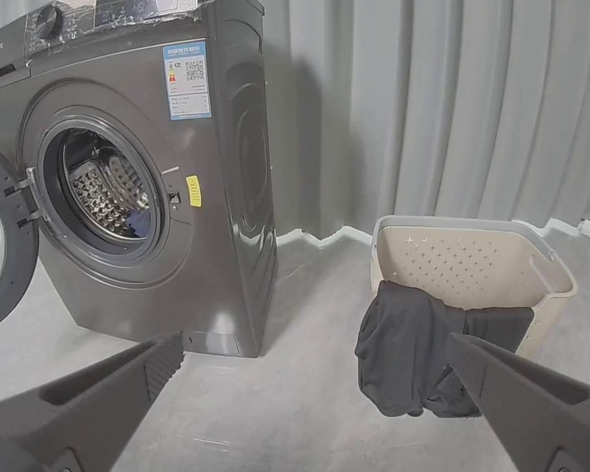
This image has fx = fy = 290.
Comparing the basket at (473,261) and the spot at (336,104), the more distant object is the spot at (336,104).
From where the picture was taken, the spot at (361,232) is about 118.9 centimetres away.
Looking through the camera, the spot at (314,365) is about 71.4 centimetres away.
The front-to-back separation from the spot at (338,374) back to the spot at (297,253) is 45.0 centimetres.
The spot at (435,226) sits 61.7 centimetres from the camera.
